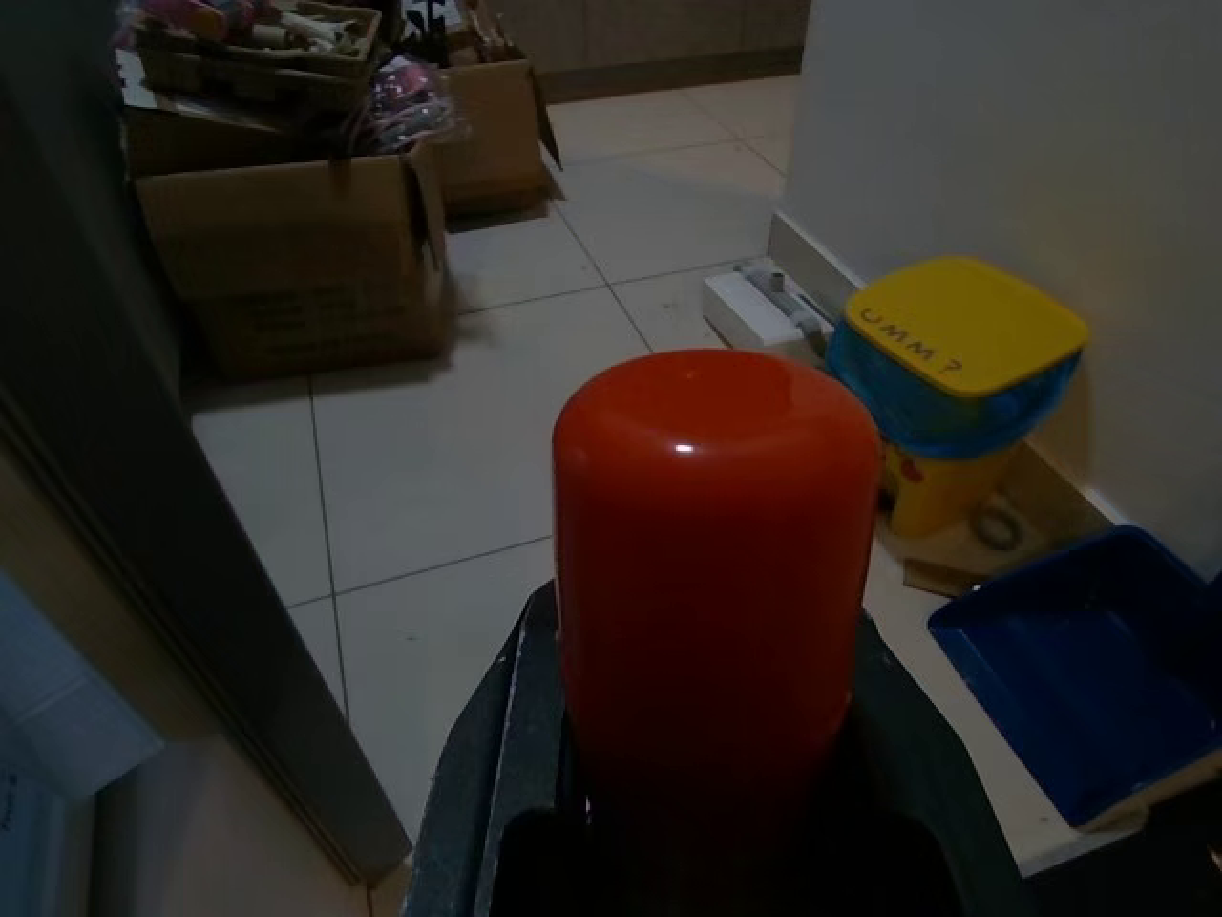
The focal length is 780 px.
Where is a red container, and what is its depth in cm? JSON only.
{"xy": [718, 469], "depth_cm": 5.8}
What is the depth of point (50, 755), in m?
0.439
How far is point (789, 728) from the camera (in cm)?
6.3
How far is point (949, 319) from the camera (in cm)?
89.3
